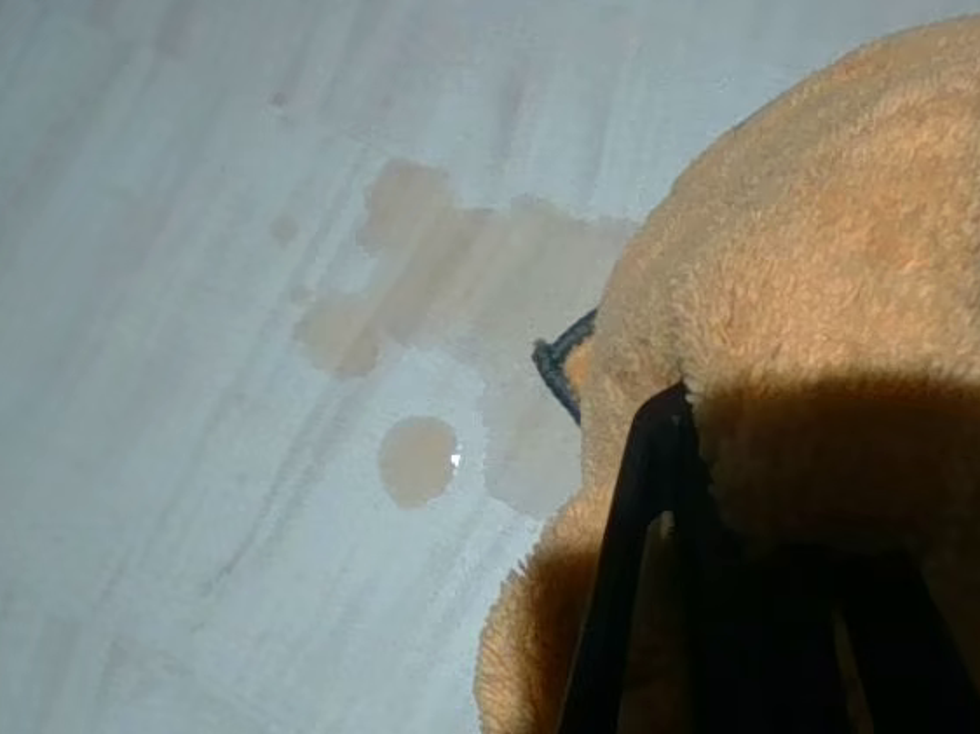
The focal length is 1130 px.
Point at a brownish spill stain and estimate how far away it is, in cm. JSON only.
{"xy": [421, 454], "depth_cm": 26.1}
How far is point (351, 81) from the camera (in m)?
0.270
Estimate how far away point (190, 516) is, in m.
0.266
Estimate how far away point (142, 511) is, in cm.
26.7
